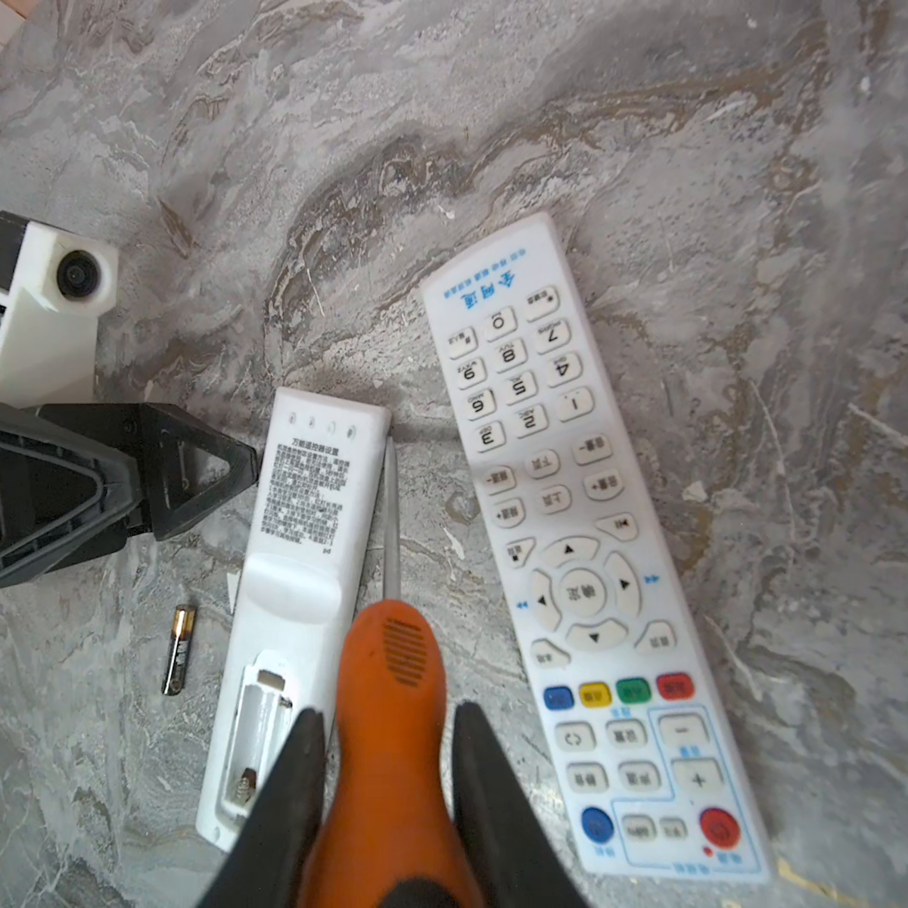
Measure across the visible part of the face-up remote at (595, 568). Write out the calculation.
Physical span ≈ 4.9 cm
Edges: (505, 599), (666, 544)
Span in pixels = √((666 − 505)² + (599 − 544)²) = 170 px
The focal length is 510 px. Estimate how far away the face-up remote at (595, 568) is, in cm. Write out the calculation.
Depth = focal length × physical span ÷ span in pixels = 510 × 4.9 ÷ 170 = 14.7 cm
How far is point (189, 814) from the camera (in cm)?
25.9
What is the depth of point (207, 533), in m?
0.270
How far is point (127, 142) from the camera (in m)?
0.349
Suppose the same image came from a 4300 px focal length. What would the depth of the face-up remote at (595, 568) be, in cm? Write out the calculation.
Depth = focal length × physical span ÷ span in pixels = 4300 × 4.9 ÷ 170 = 123.9 cm
